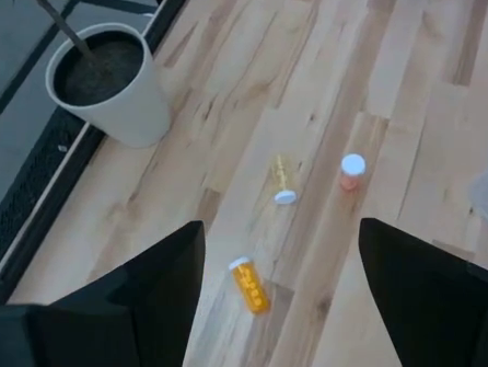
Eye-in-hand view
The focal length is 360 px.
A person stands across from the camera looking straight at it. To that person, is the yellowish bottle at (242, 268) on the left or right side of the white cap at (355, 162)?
right

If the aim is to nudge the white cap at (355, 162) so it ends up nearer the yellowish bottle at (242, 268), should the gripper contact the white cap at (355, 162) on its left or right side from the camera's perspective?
right

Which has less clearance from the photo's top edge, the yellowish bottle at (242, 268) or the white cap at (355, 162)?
the white cap

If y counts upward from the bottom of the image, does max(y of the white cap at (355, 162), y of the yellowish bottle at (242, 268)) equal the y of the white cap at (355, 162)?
yes

